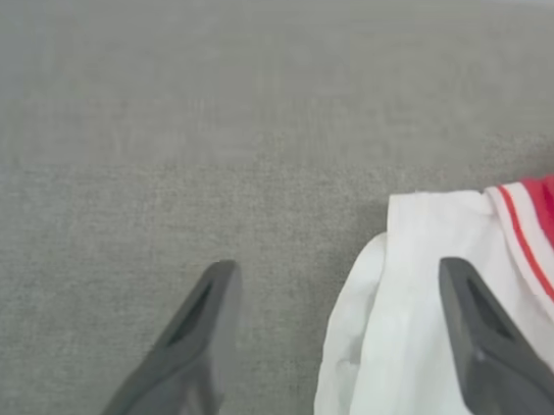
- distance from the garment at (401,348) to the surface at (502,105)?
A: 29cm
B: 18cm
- B
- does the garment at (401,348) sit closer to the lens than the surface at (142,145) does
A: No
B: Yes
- B
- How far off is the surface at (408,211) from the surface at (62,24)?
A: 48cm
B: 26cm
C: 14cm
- B
